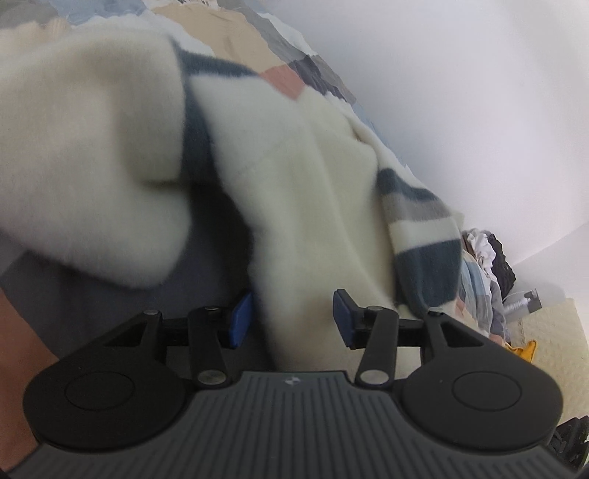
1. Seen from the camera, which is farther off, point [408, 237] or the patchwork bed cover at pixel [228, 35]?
The patchwork bed cover at pixel [228, 35]
